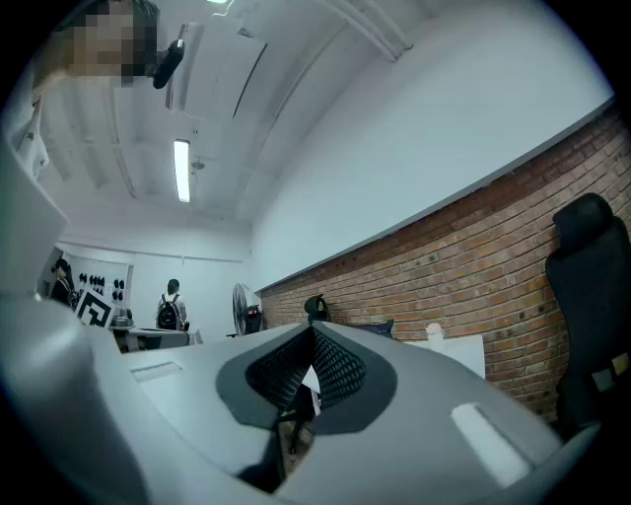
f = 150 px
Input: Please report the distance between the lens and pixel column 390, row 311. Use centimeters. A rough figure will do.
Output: ~85 centimeters
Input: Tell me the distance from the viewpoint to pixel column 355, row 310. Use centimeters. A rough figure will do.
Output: ~107 centimeters
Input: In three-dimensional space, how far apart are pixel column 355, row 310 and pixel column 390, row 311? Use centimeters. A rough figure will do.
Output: ~29 centimeters
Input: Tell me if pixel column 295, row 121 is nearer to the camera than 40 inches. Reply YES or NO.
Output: NO
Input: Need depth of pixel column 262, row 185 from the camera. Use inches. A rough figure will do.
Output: ~94 inches
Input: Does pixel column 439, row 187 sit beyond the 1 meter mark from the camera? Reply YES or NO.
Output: NO
